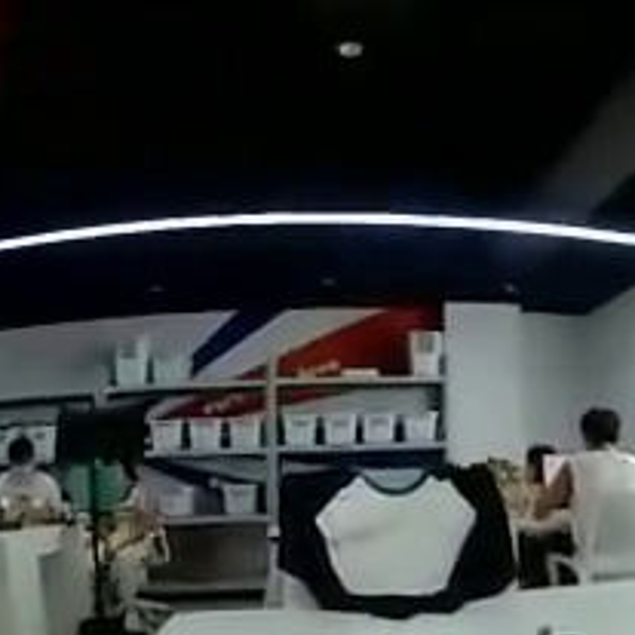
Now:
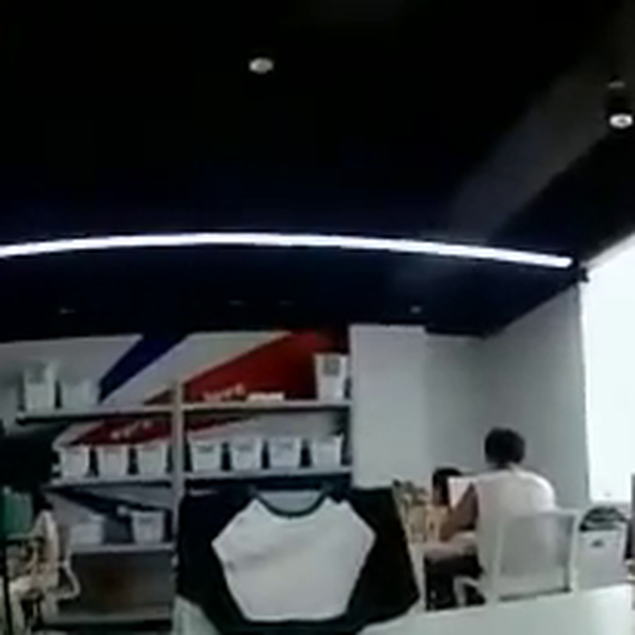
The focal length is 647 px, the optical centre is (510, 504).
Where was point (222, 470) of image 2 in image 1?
[316, 444]
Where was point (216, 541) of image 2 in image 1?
[319, 517]
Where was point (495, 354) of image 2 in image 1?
[590, 333]
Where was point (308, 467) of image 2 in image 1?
[402, 442]
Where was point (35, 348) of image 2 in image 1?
[126, 324]
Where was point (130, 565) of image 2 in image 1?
[221, 536]
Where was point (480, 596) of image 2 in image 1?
[573, 574]
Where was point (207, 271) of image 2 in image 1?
[299, 249]
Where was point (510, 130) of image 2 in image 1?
[602, 111]
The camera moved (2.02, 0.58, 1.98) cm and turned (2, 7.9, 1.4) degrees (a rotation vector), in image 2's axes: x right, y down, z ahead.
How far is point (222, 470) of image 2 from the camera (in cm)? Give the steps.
Match in image 1: (316, 444)
Lens distortion: too large to triangulate
Estimated depth ≈ 475.8 cm
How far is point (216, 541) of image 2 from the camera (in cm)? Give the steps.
Match in image 1: (319, 517)
Lens distortion: too large to triangulate
Estimated depth ≈ 114.4 cm
